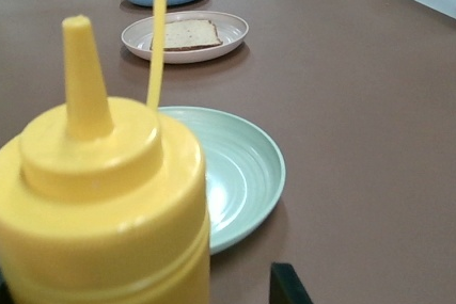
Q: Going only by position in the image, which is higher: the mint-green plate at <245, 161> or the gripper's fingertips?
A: The mint-green plate at <245, 161> is higher in the image.
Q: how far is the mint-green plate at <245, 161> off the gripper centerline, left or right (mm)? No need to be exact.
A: The lateral shift required before the jaws line up with the mint-green plate at <245, 161> is 71 mm right.
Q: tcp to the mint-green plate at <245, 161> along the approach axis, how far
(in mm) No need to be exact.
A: The axial distance from the jaws to the mint-green plate at <245, 161> is 206 mm.
